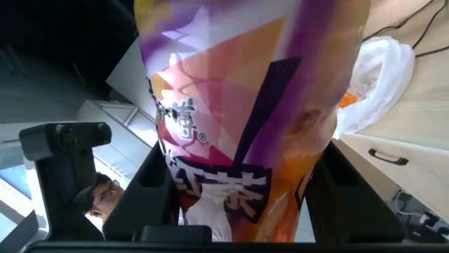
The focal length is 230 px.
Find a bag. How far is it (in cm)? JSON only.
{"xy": [360, 108], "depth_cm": 55.0}
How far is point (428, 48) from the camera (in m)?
0.565
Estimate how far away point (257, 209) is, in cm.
7.7
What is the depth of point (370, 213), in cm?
6.8
